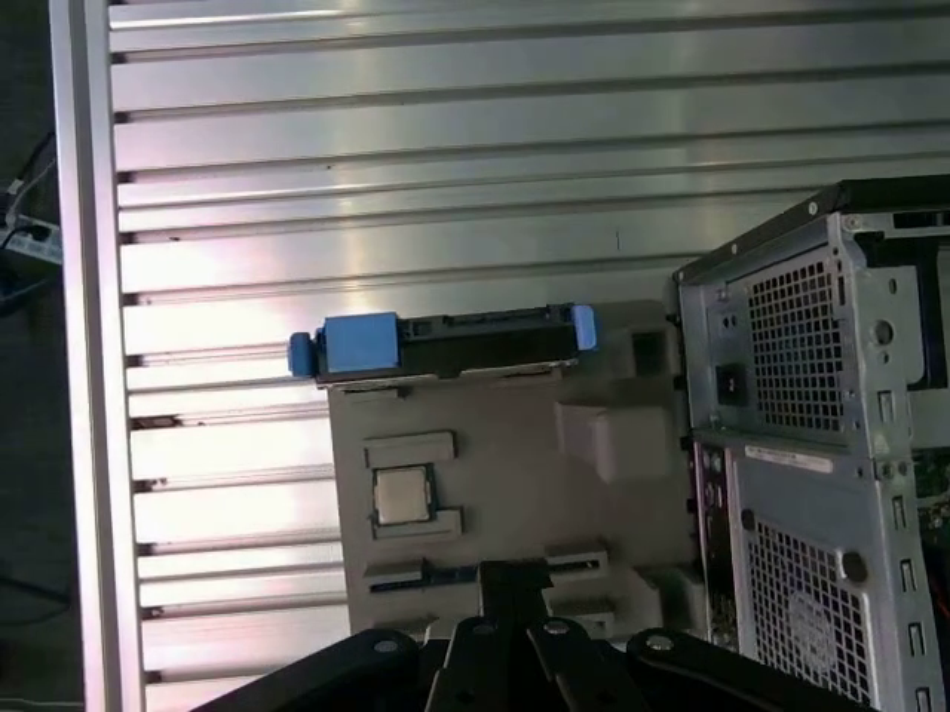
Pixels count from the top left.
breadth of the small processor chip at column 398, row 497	35 millimeters.
